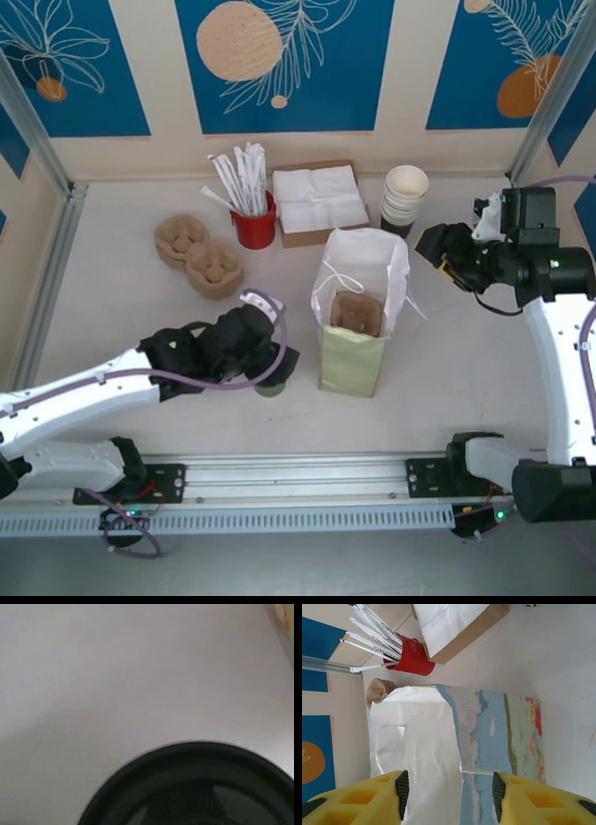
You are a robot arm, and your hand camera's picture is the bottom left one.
pixel x=231, y=800 depth from viewpoint (cm): 13.9
sensor-to-pixel x=199, y=646 distance (cm): 27.1
pixel x=258, y=726 compared to pixel x=106, y=799, nearer: pixel x=106, y=799
